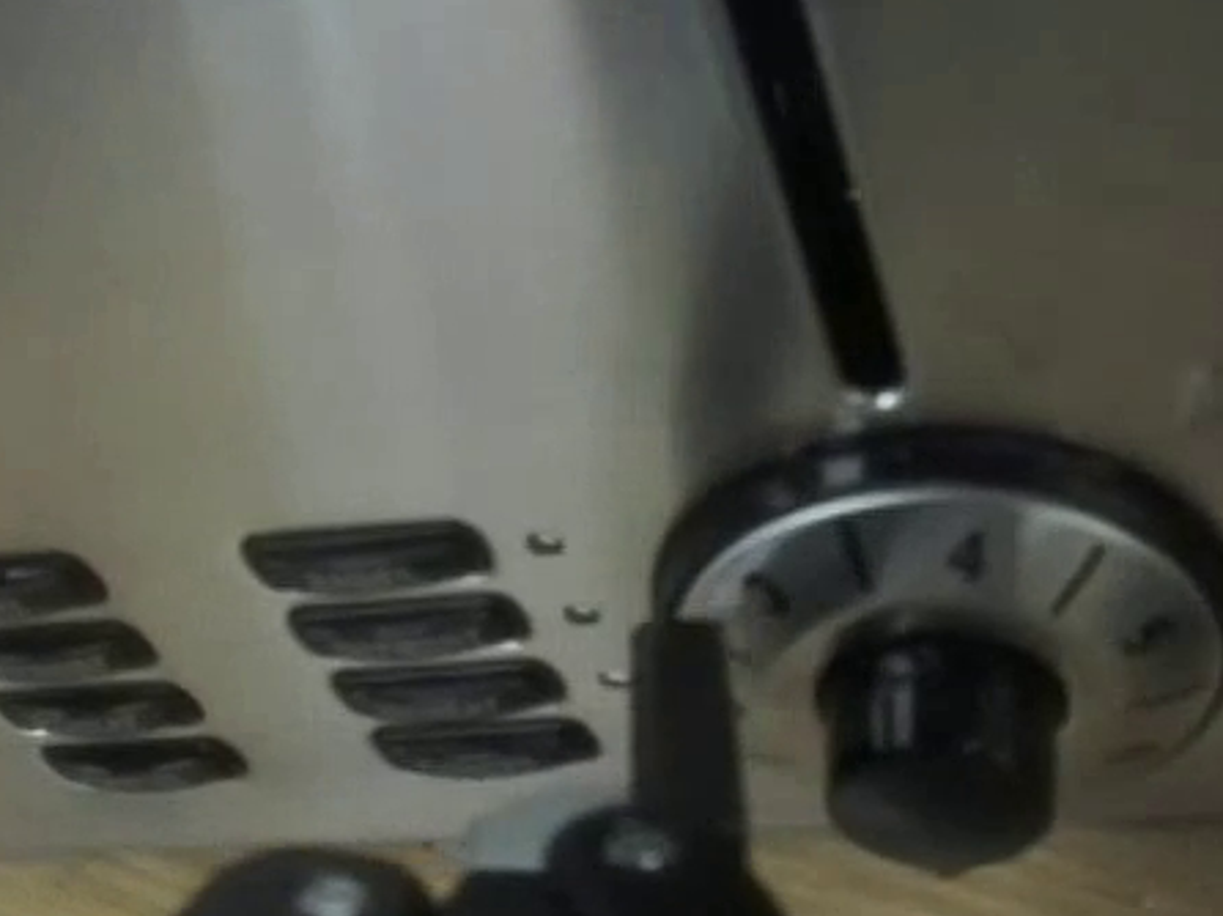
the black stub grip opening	0.7 inches.
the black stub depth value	6.3 inches.
